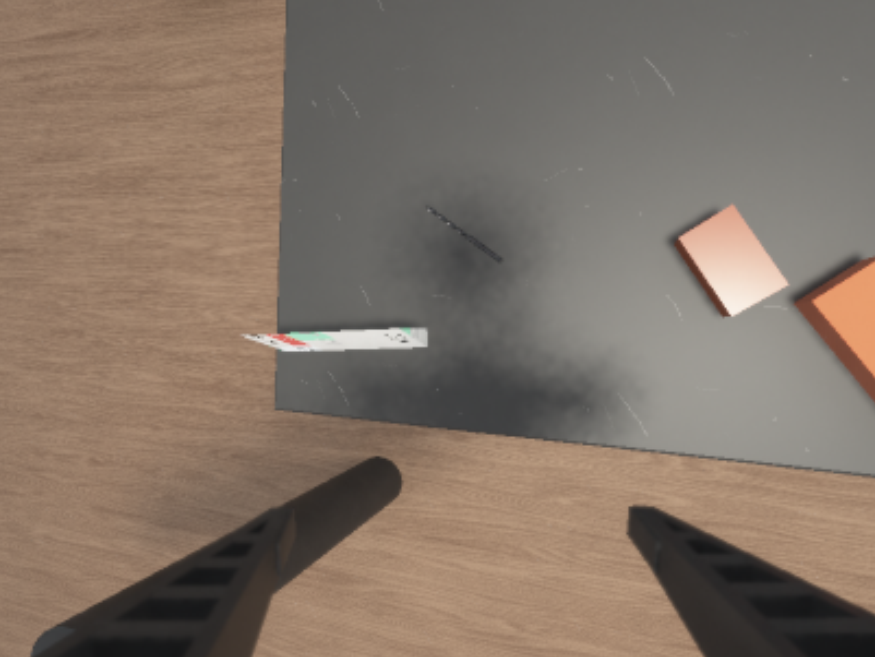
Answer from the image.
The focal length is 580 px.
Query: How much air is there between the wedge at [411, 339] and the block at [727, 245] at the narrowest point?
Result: 14.8 cm
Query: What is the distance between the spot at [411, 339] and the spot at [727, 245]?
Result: 17.2 cm
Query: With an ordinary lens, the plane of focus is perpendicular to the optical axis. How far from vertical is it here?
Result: 73°
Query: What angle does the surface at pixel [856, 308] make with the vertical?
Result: 90°
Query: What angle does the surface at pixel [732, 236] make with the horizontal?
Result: 0°
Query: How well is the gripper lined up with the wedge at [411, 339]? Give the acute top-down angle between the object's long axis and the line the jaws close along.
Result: 2°
